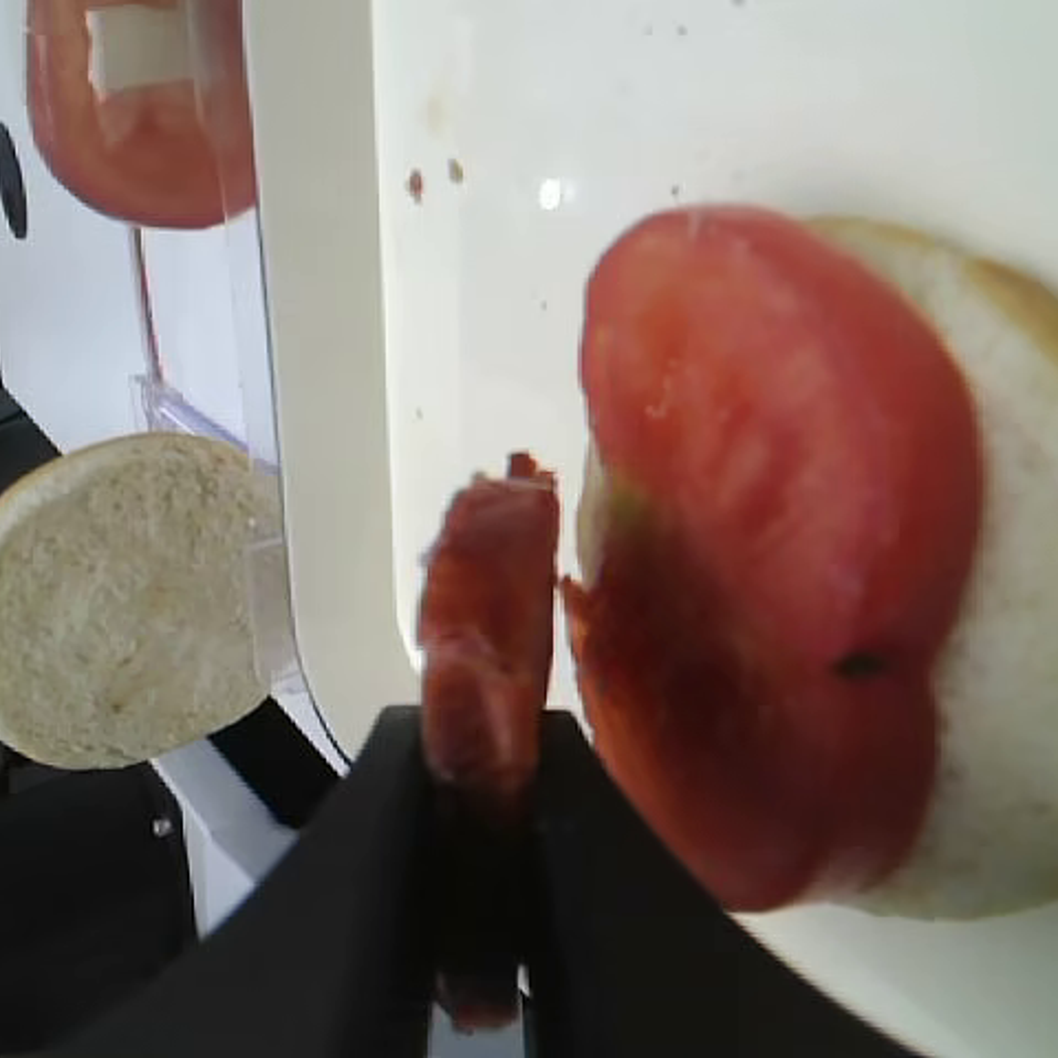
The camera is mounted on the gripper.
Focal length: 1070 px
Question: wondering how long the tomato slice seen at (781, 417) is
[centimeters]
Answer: roughly 8.5 centimeters

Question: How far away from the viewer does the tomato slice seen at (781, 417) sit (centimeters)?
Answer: roughly 11.5 centimeters

